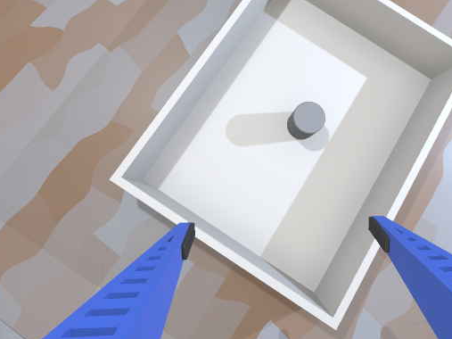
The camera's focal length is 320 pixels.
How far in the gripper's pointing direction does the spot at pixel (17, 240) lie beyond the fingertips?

20.8cm

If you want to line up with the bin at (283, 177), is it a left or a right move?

Right

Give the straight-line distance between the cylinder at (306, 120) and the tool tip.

22.8cm

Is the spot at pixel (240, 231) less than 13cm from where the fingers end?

No

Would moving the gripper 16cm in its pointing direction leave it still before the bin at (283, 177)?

Yes

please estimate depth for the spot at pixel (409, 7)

44.4cm

